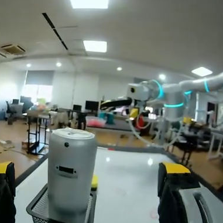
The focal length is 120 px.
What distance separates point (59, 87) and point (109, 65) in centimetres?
222.0

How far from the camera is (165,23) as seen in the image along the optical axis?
5.724 feet

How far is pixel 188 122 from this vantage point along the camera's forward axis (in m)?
4.367

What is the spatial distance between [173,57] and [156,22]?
1576 mm

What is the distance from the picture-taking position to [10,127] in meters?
3.086

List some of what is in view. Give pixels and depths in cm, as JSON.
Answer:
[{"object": "probe", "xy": [71, 171], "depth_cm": 9.6}]

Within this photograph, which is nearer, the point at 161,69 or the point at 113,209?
the point at 113,209

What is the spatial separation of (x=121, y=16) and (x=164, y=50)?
157.3cm

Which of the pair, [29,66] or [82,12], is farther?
[29,66]

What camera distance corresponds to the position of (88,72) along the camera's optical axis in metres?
4.963

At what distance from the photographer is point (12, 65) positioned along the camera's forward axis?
369.5 cm

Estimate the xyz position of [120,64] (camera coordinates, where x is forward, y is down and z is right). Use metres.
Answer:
(4.017, -1.602, 0.362)

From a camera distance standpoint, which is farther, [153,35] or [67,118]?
[67,118]

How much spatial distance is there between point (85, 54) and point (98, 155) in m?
3.743

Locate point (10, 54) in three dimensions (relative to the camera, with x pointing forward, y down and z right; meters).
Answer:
(2.986, -2.102, -3.513)

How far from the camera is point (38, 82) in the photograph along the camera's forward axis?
457.2 cm

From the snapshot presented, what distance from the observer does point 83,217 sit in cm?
10.5

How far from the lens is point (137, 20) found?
181.9 cm
